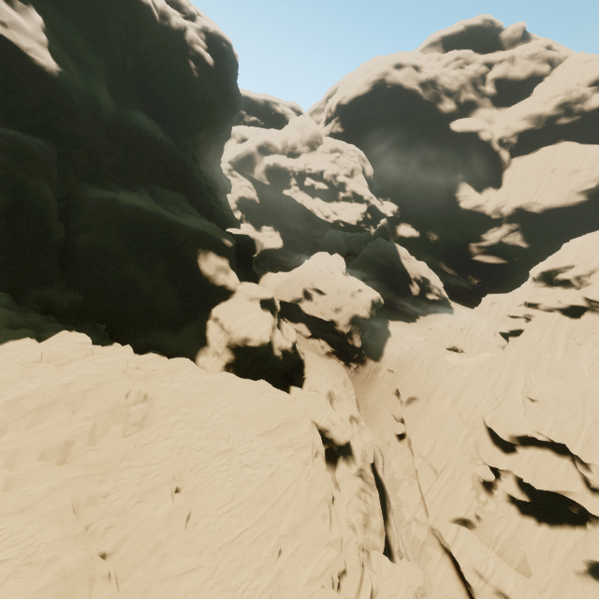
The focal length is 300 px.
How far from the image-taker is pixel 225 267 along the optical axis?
30.6 meters

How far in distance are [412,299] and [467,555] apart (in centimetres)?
4361

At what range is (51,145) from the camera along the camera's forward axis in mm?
23641

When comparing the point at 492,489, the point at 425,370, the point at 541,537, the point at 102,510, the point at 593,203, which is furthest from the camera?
the point at 593,203

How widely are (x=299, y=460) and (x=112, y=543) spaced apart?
385 inches

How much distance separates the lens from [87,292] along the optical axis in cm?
2342

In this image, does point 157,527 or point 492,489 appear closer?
point 157,527

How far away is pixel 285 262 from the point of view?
216 feet

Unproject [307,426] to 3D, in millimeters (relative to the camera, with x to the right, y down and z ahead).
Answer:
(587, 9355, 22094)

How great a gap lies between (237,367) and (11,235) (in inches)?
712

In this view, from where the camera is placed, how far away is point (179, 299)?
92.2 feet

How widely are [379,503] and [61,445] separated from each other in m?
24.2

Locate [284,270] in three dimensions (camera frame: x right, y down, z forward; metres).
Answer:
(-3.09, -6.28, 63.75)

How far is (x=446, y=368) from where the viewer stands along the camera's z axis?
37906mm

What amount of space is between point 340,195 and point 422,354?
3657cm

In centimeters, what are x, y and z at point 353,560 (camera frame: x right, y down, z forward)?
(277, 1340, 1540)

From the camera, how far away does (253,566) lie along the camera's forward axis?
12641mm

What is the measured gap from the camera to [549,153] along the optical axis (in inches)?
3027

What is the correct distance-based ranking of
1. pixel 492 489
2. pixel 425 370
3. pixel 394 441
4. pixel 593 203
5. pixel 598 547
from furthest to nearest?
pixel 593 203 → pixel 425 370 → pixel 394 441 → pixel 492 489 → pixel 598 547

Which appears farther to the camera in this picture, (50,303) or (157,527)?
(50,303)

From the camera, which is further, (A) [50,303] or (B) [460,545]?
(B) [460,545]

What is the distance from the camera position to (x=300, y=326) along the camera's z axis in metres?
44.7

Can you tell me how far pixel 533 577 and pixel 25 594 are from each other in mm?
31641
